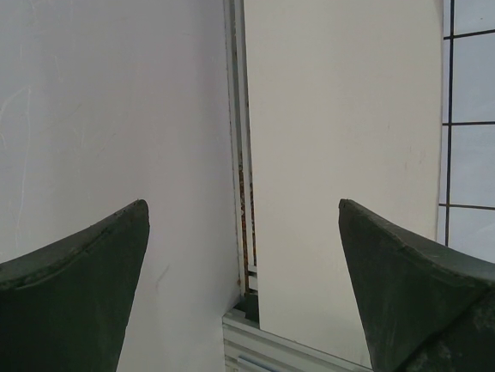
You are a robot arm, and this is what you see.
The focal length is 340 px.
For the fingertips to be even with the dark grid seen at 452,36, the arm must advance 0.216 metres.
